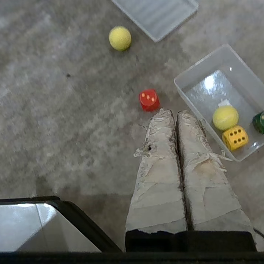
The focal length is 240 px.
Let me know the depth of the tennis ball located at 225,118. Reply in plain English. The distance between the lens and the tennis ball located at 225,118 is 56.8 cm.
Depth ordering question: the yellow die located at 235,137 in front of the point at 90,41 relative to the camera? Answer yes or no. Yes
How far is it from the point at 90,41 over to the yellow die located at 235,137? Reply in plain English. The vector from the point at 90,41 to the yellow die located at 235,137 has a length of 52.9 cm.
